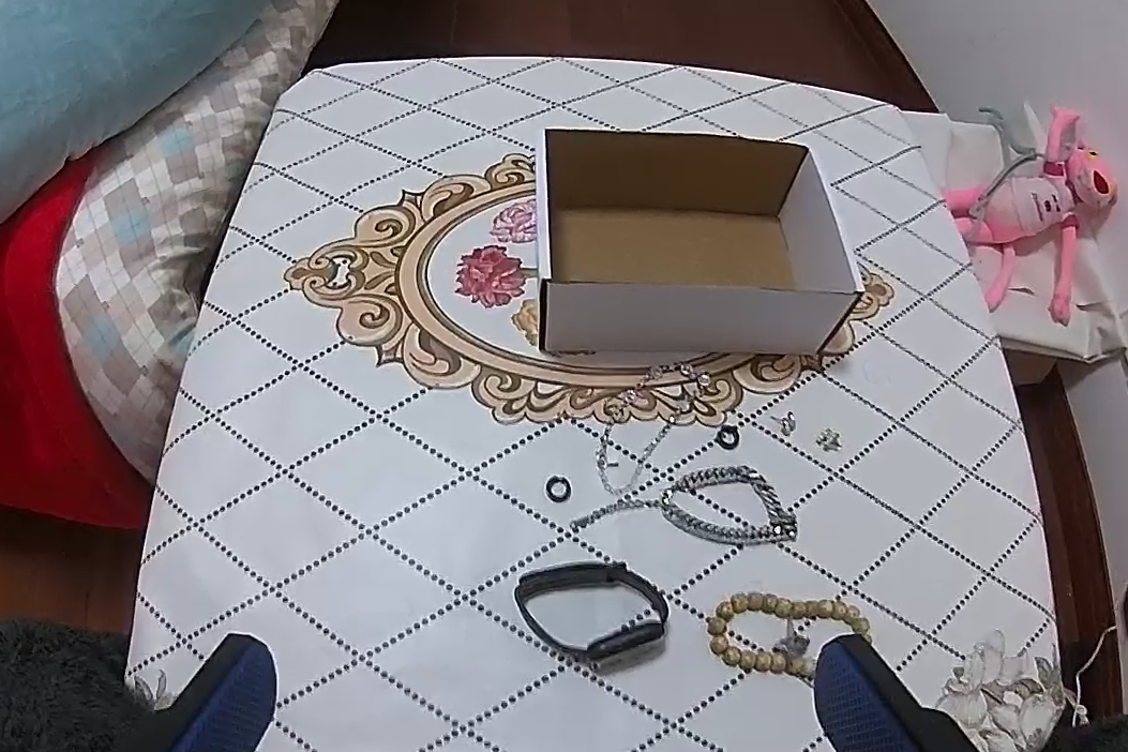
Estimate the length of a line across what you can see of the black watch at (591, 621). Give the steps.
True size ≈ 5.3 cm
Opposite edges: (591, 562), (591, 665)
Apparent size = 665 − 562 = 103 px
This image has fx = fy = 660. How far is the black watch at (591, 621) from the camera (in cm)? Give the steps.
Distance = focal length × true size / apparent size = 660 × 5.3 / 103 = 34.0 cm
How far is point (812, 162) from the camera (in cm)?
36.5
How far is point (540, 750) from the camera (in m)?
0.304
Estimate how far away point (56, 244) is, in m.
0.360
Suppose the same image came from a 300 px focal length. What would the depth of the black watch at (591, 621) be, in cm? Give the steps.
Distance = focal length × true size / apparent size = 300 × 5.3 / 103 = 15.4 cm
